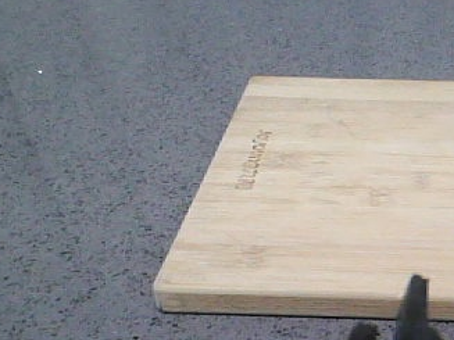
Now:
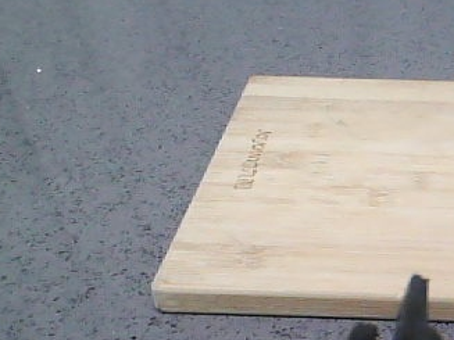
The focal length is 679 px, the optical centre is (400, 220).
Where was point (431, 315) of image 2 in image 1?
[431, 315]
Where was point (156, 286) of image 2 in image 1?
[157, 286]
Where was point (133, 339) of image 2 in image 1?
[135, 339]
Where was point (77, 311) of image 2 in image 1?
[78, 311]
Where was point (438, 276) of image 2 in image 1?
[438, 276]
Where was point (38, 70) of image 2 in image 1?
[39, 71]
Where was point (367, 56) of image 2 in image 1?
[367, 56]
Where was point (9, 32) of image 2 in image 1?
[10, 34]
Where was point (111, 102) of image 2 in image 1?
[112, 103]
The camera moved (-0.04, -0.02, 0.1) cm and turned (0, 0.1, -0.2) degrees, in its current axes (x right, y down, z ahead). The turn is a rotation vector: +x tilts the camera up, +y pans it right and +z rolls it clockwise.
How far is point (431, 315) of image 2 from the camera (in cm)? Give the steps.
In image 1: (431, 315)
Lens distortion: small
Corrected for the turn = (431, 315) rotated by (0, -0.1, 0.2) degrees = (429, 315)
Disparity in x = 429 - 431 = -2 px, too small to triangulate
Depth ≈ 33.4 cm
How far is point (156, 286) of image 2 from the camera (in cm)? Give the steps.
In image 1: (157, 286)
Lens distortion: small
Corrected for the turn = (157, 286) rotated by (0, -0.1, 0.2) degrees = (155, 285)
Disparity in x = 155 - 156 = -1 px, too small to triangulate
Depth ≈ 32.7 cm
